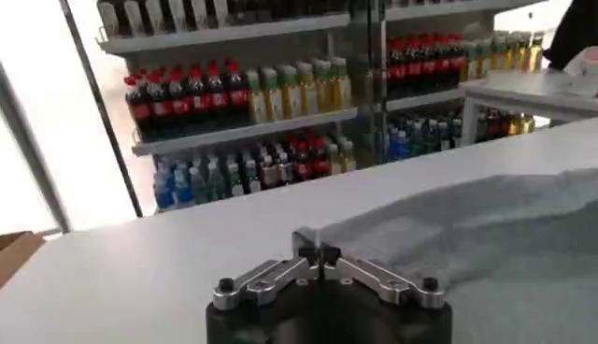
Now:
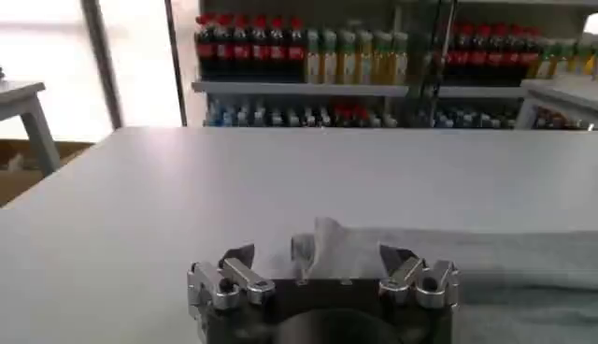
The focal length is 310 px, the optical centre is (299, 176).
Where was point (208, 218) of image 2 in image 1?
out of view
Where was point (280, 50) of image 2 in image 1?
[222, 96]
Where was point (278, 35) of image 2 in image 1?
[217, 82]
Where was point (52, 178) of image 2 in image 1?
out of view
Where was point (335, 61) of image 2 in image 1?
[280, 96]
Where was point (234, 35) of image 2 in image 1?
[169, 90]
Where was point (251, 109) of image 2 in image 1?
[203, 160]
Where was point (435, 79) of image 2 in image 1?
[380, 96]
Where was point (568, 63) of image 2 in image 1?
[491, 60]
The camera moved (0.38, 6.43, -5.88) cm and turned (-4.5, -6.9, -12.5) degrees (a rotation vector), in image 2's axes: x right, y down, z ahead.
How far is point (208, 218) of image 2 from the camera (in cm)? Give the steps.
Same point in image 1: out of view, so can't triangulate
Depth by eye ≈ 31.0 cm
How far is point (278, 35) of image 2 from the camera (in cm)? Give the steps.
Same point in image 1: (217, 82)
Lens distortion: small
Corrected for the turn = (217, 82) rotated by (4.5, 6.9, 12.5) degrees = (279, 45)
Shift in y = 45 - 35 = 10 px
Pixels from centre = 45 - 176 = -131 px
Depth = (focal length · move down - pixels from centre · move ahead) / shift = (310 · 6.43 - (-131) · (-5.88)) / 10 = (1993.3 - 770.28) / 10 = 1223.02 / 10 = 122.3 cm
